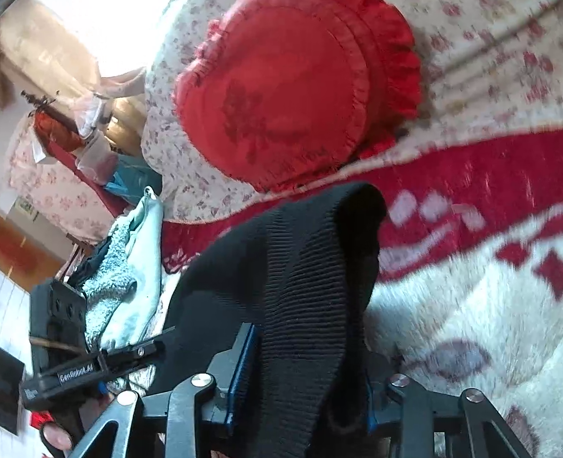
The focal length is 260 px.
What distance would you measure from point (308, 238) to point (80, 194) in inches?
66.43

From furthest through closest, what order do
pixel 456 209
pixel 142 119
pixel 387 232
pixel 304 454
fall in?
pixel 142 119 > pixel 387 232 > pixel 456 209 > pixel 304 454

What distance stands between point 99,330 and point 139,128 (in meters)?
1.097

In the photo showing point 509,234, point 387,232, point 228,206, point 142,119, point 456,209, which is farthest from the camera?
point 142,119

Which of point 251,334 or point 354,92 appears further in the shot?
point 354,92

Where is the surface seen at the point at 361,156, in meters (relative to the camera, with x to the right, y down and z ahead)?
(0.109, -0.102, 0.336)

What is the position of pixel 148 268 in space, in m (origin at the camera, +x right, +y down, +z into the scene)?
(-0.320, 0.084, 0.556)

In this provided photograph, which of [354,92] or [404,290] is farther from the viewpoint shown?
[354,92]

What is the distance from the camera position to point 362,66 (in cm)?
23.9

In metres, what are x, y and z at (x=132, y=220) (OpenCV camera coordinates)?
(-0.462, -0.041, 0.704)

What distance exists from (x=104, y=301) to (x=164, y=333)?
474 millimetres

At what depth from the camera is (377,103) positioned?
0.891ft

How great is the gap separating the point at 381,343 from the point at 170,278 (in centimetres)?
50.1

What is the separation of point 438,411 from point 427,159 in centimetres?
18.9

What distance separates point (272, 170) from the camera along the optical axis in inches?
16.00

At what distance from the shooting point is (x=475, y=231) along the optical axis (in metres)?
0.115

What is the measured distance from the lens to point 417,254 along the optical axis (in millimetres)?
137

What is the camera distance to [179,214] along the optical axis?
0.683m

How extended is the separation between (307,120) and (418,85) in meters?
0.152

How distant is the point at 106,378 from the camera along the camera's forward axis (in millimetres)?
126

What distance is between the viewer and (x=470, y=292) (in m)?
0.098

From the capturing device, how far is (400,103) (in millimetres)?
272
